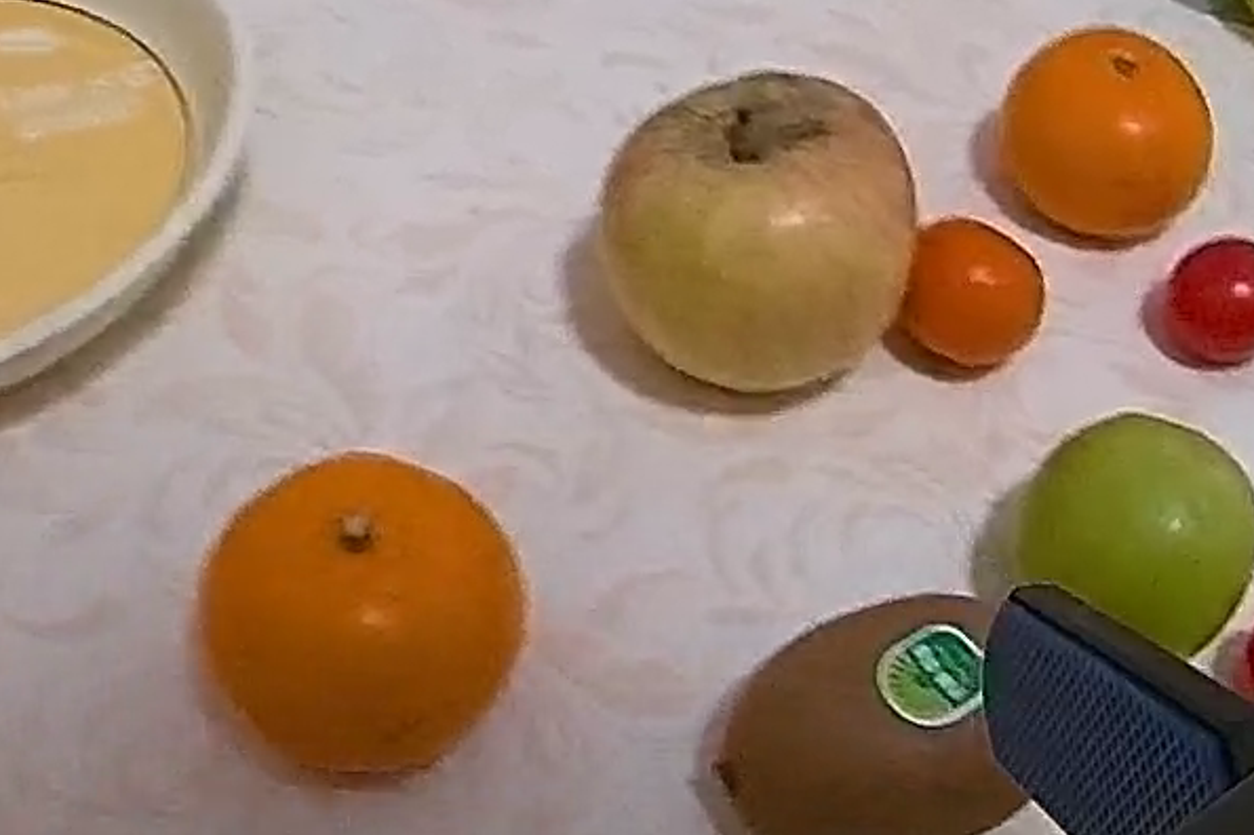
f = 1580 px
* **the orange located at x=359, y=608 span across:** 6 centimeters
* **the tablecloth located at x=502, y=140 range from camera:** 42 centimeters
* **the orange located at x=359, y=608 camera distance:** 27 centimeters
